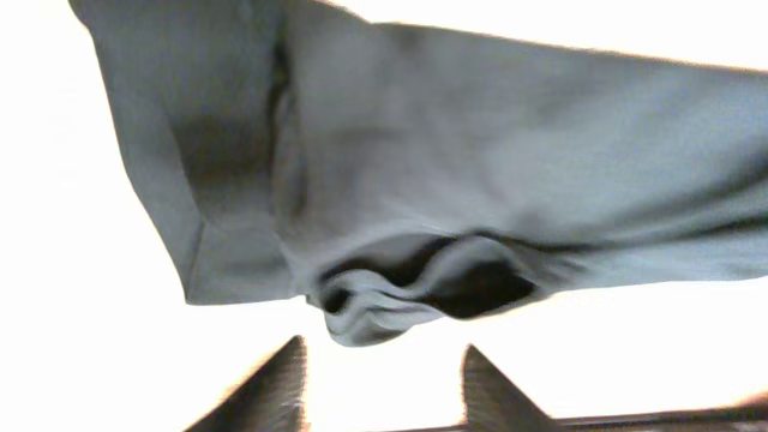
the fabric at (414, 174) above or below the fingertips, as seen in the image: above
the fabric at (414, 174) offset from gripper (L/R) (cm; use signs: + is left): -1.5
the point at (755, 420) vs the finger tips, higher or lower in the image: lower
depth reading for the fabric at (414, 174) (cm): 20.0
